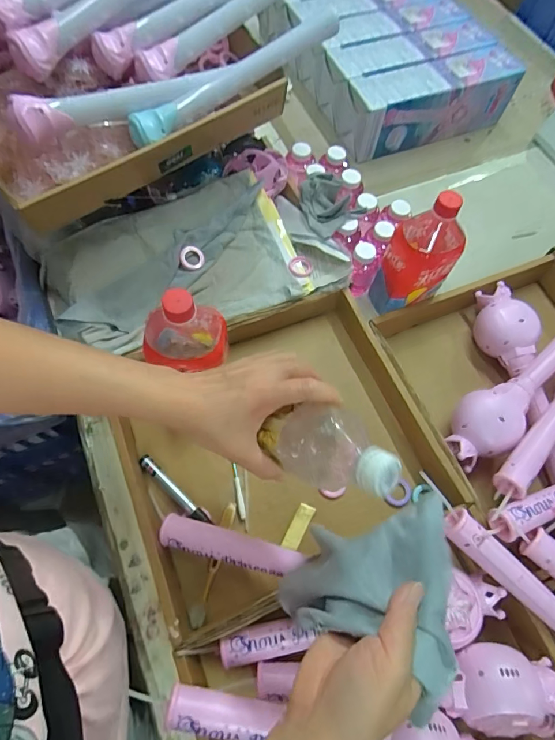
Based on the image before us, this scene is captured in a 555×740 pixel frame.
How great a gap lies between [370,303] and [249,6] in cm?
44.5

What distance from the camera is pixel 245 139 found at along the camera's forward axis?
2.338ft

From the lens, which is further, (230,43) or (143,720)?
(230,43)

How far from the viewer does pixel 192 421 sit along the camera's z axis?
0.345m

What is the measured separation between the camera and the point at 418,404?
568 millimetres

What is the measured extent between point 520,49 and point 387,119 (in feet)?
1.826

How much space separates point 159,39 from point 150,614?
71.9 cm

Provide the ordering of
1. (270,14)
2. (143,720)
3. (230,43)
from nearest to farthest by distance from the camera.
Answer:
1. (143,720)
2. (230,43)
3. (270,14)

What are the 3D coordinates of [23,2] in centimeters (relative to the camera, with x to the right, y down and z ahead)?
(-30.7, -44.5, 51.4)

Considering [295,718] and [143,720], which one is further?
[143,720]

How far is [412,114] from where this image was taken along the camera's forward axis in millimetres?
774

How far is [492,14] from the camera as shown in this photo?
3.510 ft

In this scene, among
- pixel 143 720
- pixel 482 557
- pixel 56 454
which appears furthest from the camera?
pixel 56 454

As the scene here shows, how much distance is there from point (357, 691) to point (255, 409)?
0.642 feet

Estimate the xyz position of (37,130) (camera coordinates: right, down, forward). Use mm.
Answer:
(-282, -281, 498)

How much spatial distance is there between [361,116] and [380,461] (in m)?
0.701

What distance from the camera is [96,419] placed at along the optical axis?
1.906 feet

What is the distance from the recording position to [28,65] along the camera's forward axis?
0.519 metres

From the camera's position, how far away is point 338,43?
31.26 inches

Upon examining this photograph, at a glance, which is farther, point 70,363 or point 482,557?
point 482,557

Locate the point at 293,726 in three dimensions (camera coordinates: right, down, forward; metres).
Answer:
(0.010, 0.224, 0.267)

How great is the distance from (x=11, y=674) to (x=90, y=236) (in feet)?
1.808

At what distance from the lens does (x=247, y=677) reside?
46.0cm
